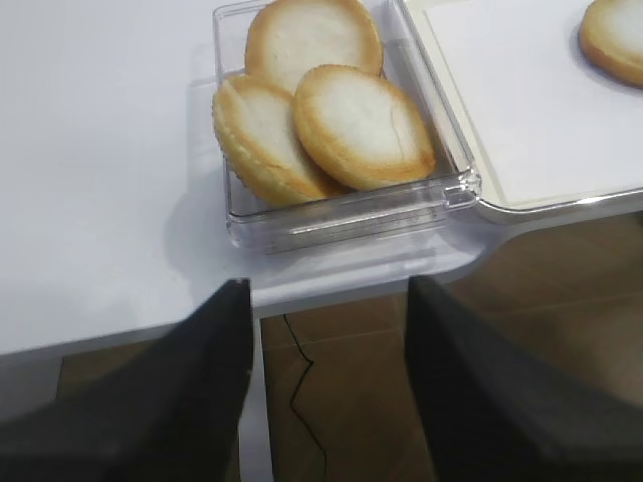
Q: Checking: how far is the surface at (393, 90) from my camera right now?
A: It's roughly 31.0 centimetres from the lens.
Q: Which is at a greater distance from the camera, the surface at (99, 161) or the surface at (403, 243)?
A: The surface at (99, 161), by depth.
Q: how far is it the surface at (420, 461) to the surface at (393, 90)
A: Straight line: 83.9 centimetres.
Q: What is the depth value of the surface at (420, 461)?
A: The camera is 93.7 centimetres from the surface at (420, 461).
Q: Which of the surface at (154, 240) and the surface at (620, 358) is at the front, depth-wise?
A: The surface at (154, 240), it seems.
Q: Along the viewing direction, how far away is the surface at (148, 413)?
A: Close to 6.1 centimetres.
